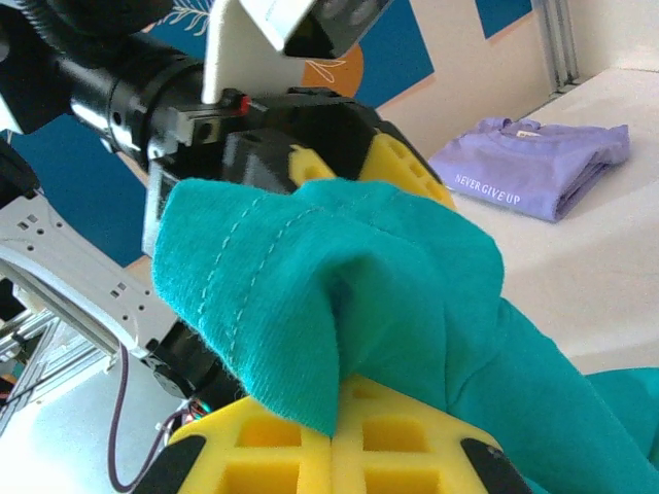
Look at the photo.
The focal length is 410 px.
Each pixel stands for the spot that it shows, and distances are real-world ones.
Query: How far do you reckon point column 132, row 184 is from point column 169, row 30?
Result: About 9.4 in
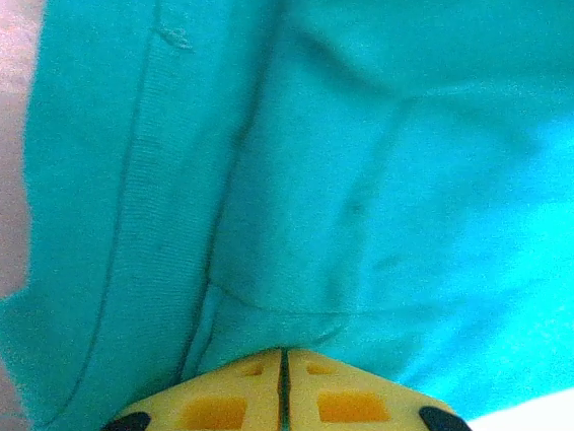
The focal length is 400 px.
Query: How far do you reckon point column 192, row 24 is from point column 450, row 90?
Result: About 2.4 in
